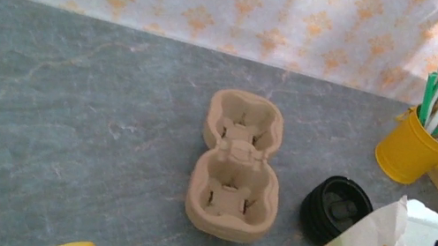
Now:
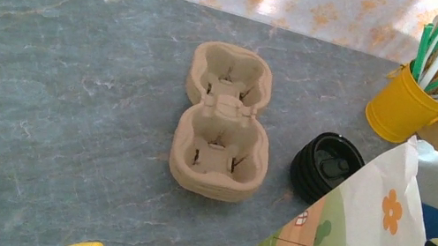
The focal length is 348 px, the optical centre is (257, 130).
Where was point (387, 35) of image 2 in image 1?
[396, 77]
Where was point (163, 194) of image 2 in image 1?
[179, 233]
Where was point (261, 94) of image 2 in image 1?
[273, 139]
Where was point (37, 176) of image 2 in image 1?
[65, 215]
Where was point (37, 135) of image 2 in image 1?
[66, 176]
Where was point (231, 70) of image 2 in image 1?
[245, 115]
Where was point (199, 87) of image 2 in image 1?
[214, 133]
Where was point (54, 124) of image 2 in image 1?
[82, 166]
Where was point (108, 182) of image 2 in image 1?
[128, 222]
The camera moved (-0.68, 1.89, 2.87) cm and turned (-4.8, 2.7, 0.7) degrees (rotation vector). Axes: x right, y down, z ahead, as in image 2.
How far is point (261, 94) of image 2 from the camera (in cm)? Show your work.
In image 1: (273, 139)
Lens distortion: small
Without the rotation = (273, 139) rotated by (4.8, -2.7, -0.7) degrees = (257, 110)
Disparity in y = 110 − 94 = 16 px
Pixels from centre = 110 − 130 = -20 px
Depth = (focal length × move down − pixels from centre × move ahead) / disparity = (348 × 1.89 − (-20) × 2.87) / 16 = (657.72 − (-57.4)) / 16 = 715.12 / 16 = 44.7 cm
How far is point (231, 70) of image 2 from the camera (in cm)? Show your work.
In image 1: (245, 115)
Lens distortion: small
Without the rotation = (245, 115) rotated by (4.8, -2.7, -0.7) degrees = (228, 86)
Disparity in y = 86 − 70 = 16 px
Pixels from centre = 86 − 130 = -44 px
Depth = (focal length × move down − pixels from centre × move ahead) / disparity = (348 × 1.89 − (-44) × 2.87) / 16 = (657.72 − (-126.28)) / 16 = 784 / 16 = 49.0 cm
